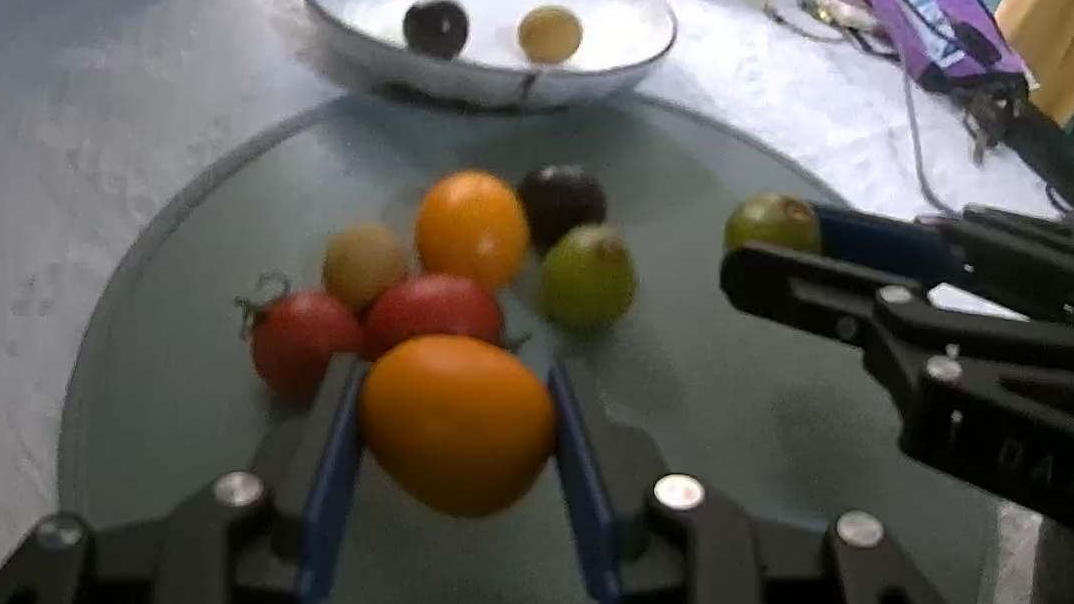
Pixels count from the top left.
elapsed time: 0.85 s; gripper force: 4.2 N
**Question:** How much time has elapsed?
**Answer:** 0.85 s

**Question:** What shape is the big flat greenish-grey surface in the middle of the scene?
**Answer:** Round, like a disc

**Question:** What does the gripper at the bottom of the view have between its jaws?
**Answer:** An orange, tomato-like fruit

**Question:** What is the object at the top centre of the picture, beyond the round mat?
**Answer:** It is a shallow white dish with a dark rim, holding two small round items.

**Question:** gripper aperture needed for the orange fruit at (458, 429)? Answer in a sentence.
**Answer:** I'd put it at 0.037 meters.

